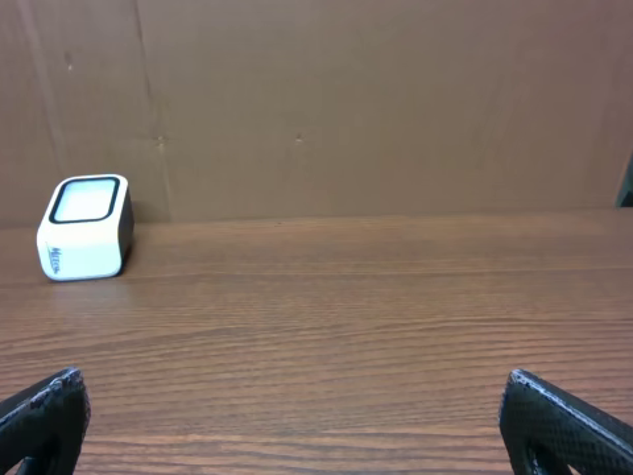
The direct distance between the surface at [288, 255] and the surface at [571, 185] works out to 43 centimetres.
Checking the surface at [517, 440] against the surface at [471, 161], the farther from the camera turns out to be the surface at [471, 161].
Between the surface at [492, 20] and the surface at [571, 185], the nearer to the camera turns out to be the surface at [492, 20].
